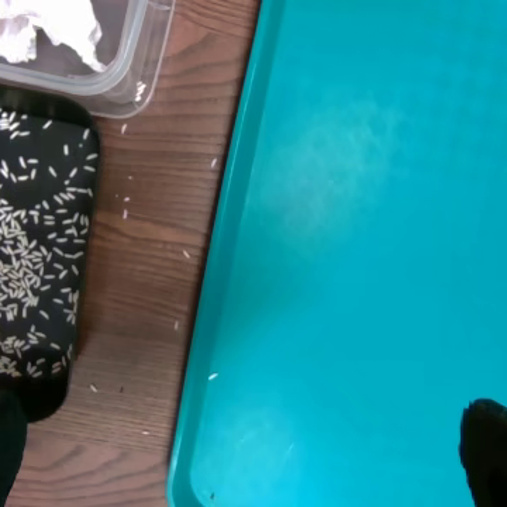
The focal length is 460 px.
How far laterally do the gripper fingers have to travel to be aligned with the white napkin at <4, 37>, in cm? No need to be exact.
13 centimetres left
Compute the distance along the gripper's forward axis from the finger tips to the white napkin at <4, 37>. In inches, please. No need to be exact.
8 inches
